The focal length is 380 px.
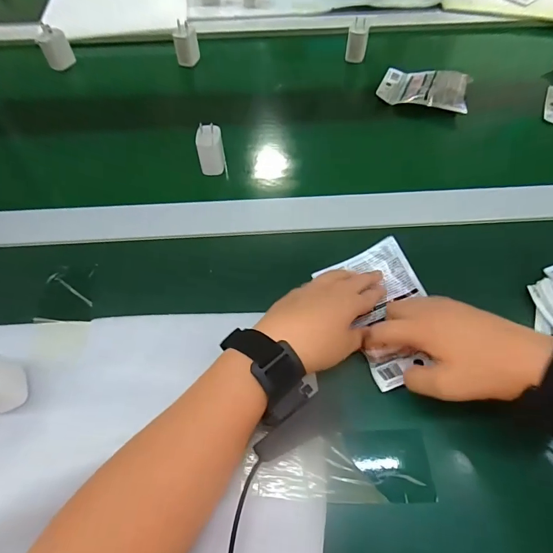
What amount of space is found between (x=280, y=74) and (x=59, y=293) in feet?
1.88

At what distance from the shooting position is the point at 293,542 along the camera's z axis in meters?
0.27

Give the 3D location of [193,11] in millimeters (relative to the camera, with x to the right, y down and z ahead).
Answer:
(-151, -481, 691)

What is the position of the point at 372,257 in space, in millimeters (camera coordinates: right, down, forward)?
(104, -20, 411)

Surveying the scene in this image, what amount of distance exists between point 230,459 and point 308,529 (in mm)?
75

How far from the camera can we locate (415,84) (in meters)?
0.59

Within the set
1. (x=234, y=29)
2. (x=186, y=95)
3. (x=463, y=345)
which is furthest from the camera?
(x=186, y=95)

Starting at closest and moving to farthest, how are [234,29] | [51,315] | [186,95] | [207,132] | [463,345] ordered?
[463,345] → [51,315] → [207,132] → [234,29] → [186,95]

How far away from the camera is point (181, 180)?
2.705 feet

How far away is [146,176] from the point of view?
31.45 inches

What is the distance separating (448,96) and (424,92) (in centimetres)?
3.3

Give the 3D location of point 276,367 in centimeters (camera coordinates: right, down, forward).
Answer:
(0.0, 6.4, 26.8)

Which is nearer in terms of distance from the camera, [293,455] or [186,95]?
[293,455]

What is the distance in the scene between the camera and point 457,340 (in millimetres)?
290

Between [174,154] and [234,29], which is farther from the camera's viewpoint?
[174,154]

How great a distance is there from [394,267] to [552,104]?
1.365 feet

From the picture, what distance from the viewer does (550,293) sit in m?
0.38

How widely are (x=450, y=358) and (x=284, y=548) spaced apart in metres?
0.18

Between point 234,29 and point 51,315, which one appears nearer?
point 51,315

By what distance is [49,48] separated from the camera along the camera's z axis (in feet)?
2.01

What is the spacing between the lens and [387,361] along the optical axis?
354 mm

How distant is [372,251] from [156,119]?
563 millimetres

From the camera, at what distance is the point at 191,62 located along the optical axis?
0.64 meters
